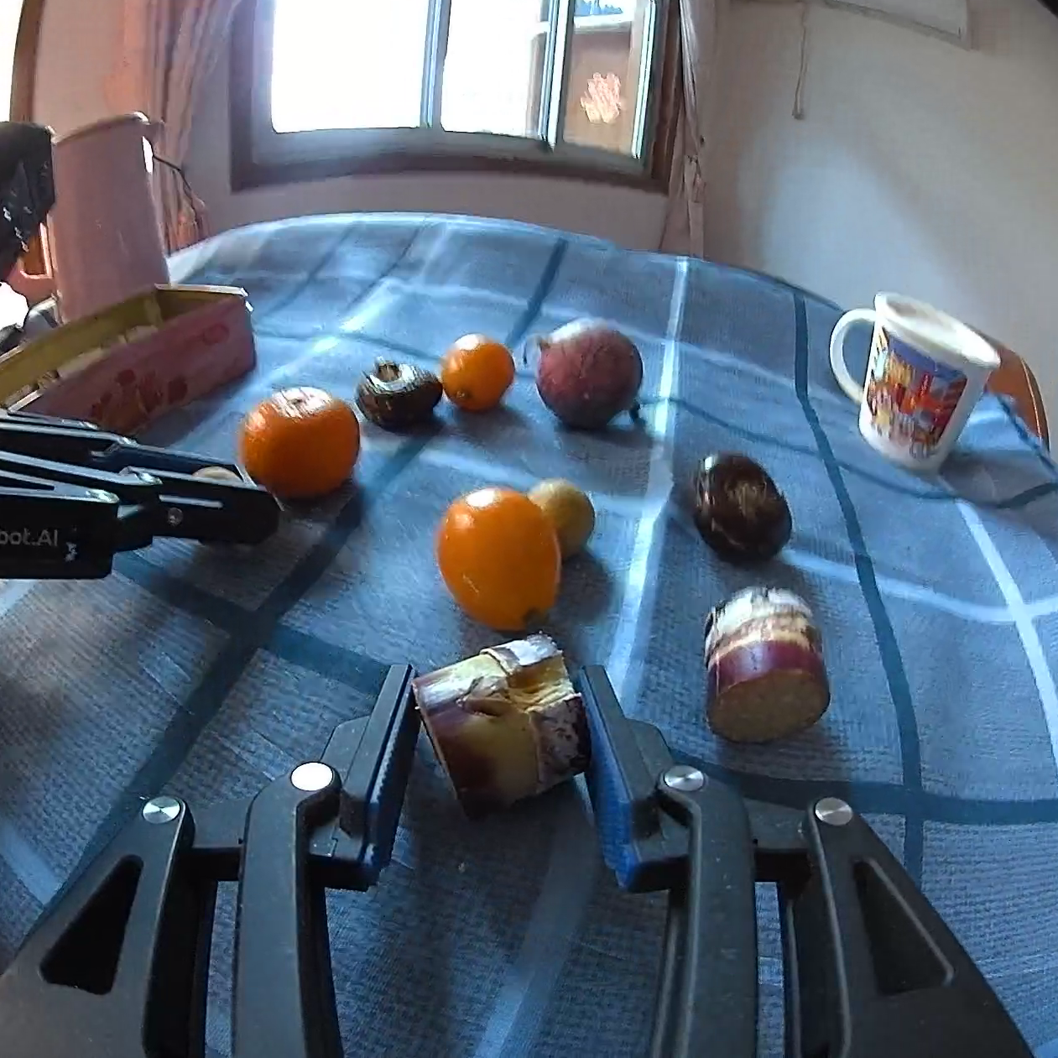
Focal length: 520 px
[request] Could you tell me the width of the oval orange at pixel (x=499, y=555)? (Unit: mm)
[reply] 34 mm
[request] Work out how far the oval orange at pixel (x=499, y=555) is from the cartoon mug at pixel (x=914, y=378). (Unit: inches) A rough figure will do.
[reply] 11 in
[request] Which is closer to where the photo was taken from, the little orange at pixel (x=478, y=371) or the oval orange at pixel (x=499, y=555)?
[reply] the oval orange
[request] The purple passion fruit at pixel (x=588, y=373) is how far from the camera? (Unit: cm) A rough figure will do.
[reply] 21 cm
